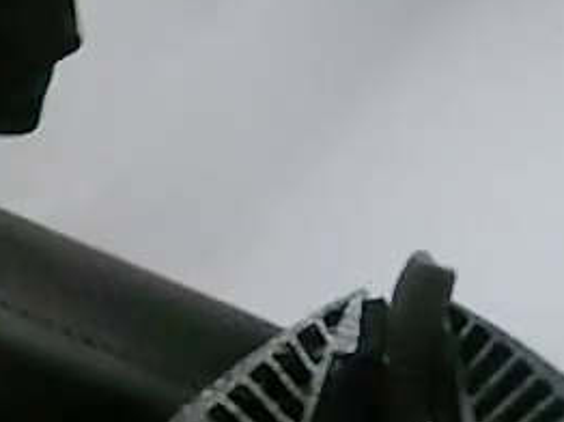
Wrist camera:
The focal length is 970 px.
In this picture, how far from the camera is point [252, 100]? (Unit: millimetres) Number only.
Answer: 1359
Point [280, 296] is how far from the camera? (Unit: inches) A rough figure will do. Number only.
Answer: 43
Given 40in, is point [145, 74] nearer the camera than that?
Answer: nope
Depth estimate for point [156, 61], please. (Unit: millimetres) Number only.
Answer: 1561
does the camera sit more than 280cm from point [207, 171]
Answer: nope
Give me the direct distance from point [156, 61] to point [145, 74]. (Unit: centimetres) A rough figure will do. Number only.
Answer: 3
